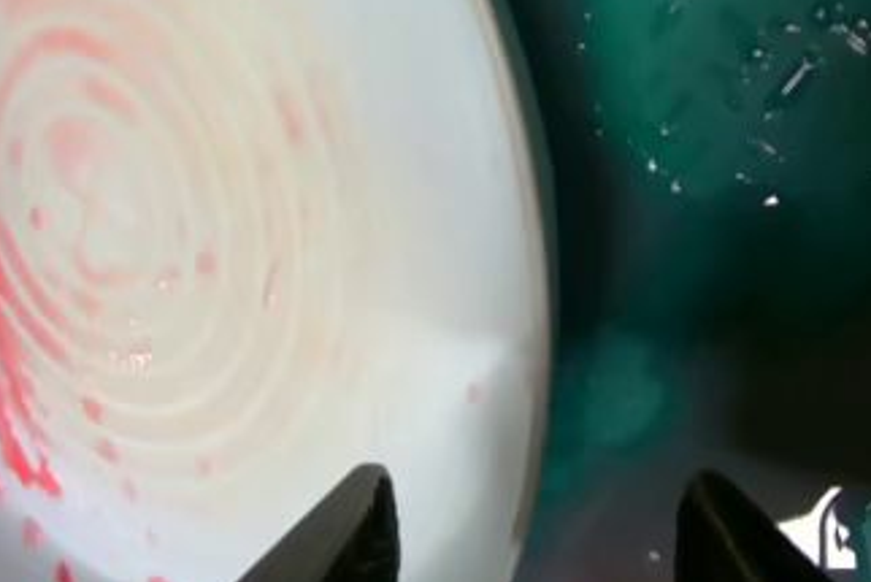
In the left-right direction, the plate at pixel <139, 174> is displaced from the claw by 6cm left.
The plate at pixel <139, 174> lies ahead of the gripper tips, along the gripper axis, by 6cm.
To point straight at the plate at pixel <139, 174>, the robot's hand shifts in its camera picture up.
